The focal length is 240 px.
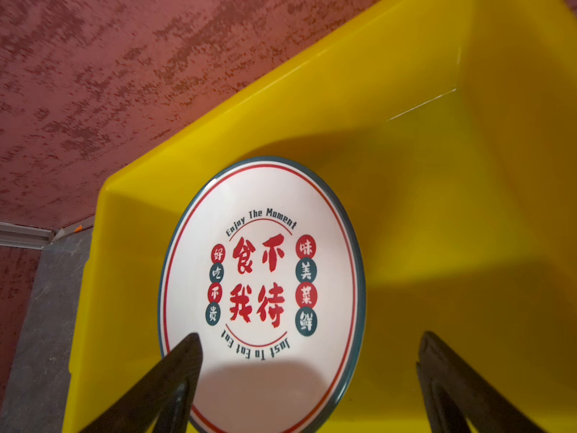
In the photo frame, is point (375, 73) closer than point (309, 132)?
Yes

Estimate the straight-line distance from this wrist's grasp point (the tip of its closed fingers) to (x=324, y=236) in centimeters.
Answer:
8.9

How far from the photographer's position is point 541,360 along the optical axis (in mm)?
134

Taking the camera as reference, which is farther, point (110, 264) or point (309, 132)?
point (110, 264)

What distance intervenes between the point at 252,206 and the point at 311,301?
9.5 cm

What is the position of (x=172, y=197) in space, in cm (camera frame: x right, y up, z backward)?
(-13.0, 2.0, -28.3)

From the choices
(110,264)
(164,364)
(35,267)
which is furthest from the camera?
(35,267)

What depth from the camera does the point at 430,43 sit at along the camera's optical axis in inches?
6.13

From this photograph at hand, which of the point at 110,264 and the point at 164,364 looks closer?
the point at 164,364

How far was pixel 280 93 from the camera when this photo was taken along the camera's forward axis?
18.1 cm

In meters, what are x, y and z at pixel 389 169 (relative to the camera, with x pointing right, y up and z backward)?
(0.090, 0.040, -0.208)

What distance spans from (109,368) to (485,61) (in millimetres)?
360

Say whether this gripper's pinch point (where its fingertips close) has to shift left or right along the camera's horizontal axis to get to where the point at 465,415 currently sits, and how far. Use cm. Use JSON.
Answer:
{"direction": "right", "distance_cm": 4.2}

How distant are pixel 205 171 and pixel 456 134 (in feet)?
0.757

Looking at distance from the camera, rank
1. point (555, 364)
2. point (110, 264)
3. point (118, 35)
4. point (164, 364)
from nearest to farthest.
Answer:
point (164, 364)
point (555, 364)
point (118, 35)
point (110, 264)

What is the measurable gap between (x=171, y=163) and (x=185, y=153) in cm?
2.2

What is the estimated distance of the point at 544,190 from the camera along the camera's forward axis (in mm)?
125

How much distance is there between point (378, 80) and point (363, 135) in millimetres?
53

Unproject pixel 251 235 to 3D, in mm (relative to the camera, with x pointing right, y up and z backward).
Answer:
(-32, -15, -221)

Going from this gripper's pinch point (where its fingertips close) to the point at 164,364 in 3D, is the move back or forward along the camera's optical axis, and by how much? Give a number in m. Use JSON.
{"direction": "back", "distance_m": 0.017}

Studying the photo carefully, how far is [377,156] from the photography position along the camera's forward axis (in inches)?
8.49

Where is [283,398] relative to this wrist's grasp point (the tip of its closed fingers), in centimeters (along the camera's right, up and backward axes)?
(-1.0, -6.3, -6.7)

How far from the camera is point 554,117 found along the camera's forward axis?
0.102m

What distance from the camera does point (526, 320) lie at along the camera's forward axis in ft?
0.465

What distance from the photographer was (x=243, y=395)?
182mm

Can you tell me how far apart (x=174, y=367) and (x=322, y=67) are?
0.175m

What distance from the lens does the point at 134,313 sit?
0.834 ft
